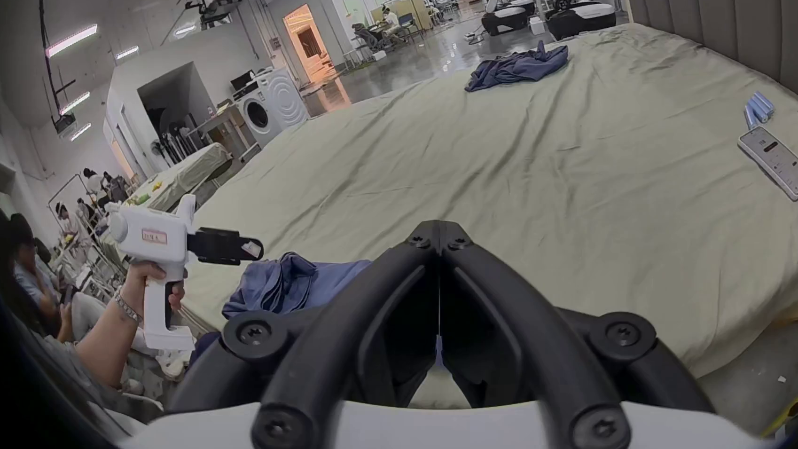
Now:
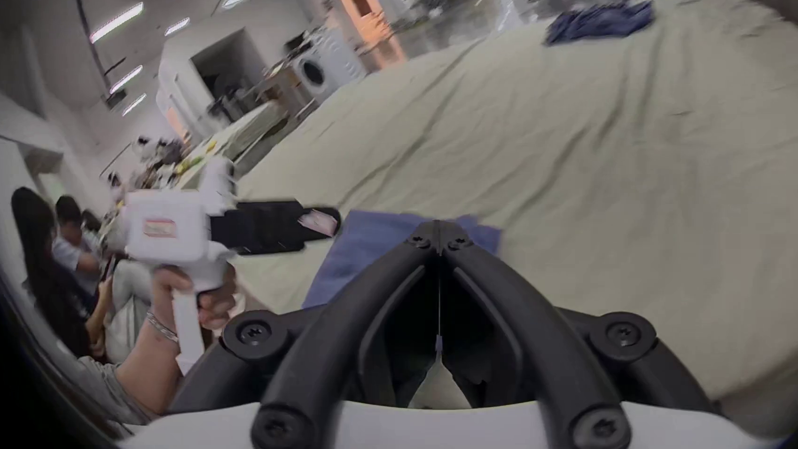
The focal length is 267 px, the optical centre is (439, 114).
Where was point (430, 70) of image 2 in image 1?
[363, 116]
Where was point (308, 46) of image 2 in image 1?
[253, 86]
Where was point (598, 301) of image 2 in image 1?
hidden
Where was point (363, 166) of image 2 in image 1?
[299, 204]
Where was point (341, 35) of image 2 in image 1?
[287, 76]
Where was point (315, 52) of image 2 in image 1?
[260, 93]
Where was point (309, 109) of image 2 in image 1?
[252, 151]
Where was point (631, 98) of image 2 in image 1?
[528, 138]
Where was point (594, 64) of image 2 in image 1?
[503, 109]
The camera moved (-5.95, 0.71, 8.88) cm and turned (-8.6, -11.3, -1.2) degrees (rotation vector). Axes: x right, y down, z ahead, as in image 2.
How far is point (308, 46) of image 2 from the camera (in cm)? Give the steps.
Same point in image 1: (253, 86)
Lens distortion: too large to triangulate
Depth ≈ 282.3 cm
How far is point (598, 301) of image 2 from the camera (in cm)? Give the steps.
Same point in image 1: hidden, so can't triangulate
Depth ≈ 18.3 cm
